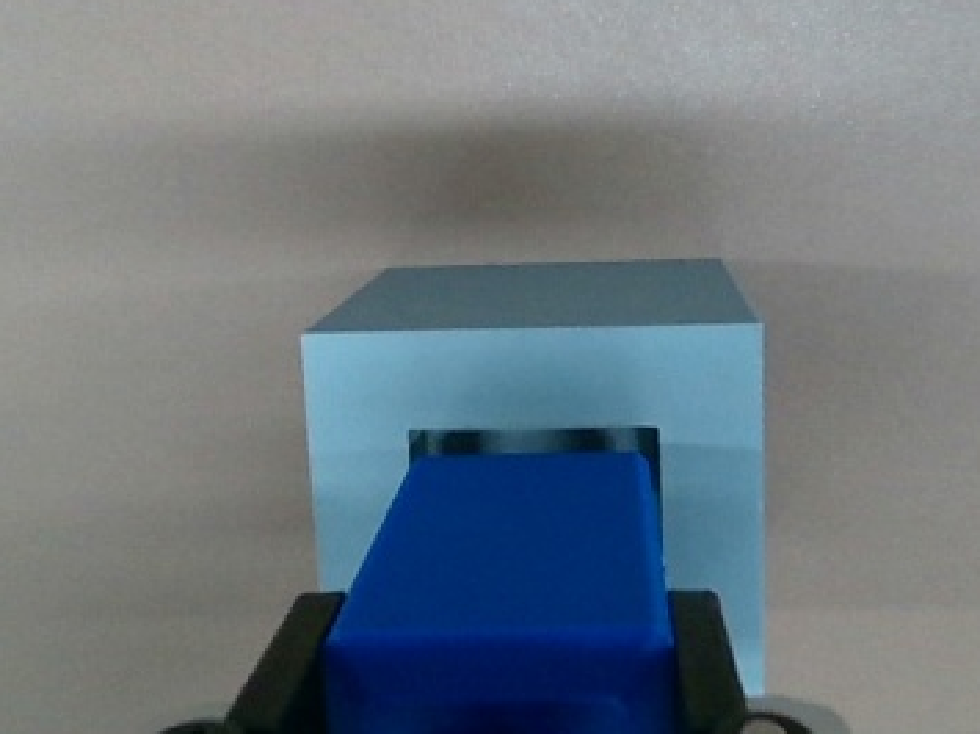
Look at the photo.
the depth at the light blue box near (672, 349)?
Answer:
Looks like 205 millimetres.
